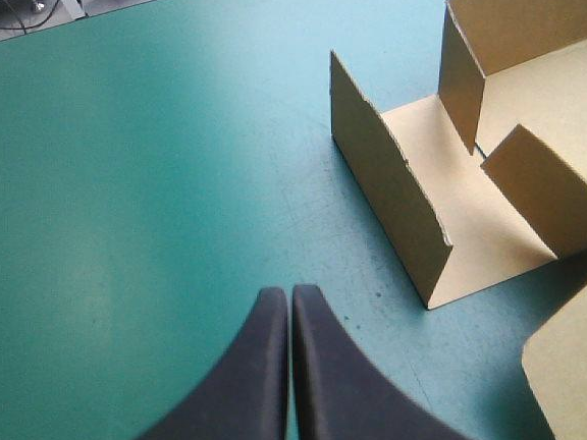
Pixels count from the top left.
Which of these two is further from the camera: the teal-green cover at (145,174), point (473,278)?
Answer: teal-green cover at (145,174)
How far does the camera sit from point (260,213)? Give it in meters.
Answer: 0.419
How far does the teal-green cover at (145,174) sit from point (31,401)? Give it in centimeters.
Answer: 19.8
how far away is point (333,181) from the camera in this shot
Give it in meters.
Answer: 0.426
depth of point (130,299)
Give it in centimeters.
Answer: 39.5
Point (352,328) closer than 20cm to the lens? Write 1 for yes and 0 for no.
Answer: 0
